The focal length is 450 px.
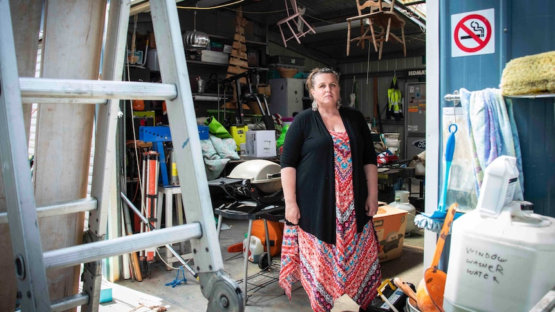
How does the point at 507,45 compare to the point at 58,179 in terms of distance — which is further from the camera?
the point at 507,45

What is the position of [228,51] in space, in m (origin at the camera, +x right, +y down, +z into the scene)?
(-0.89, -1.90, 8.20)

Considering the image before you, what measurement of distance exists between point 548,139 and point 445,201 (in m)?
0.52

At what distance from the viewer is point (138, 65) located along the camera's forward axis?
5945 millimetres

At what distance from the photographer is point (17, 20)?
1.39 m

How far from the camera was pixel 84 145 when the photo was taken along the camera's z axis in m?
1.49

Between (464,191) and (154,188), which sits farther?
(154,188)

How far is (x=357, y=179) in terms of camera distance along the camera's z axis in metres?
2.74

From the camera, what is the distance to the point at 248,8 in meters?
8.83

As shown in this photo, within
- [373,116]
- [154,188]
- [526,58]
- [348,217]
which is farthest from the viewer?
[373,116]

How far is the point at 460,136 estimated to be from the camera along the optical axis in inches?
84.8

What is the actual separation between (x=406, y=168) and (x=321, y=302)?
11.1 feet

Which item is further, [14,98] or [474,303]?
[474,303]

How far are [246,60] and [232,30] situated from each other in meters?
1.26

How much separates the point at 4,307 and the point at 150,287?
2331 mm

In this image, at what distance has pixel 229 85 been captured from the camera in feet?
25.5

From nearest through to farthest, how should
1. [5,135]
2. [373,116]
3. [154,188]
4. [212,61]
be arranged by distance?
[5,135], [154,188], [212,61], [373,116]

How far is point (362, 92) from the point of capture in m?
12.1

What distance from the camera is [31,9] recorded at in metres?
1.41

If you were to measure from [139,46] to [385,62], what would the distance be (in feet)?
23.4

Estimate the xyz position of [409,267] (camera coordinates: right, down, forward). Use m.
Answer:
(1.25, 1.05, 4.23)

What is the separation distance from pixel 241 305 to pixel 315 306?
5.83ft

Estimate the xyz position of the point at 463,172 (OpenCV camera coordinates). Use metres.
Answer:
(0.89, 0.08, 2.15)
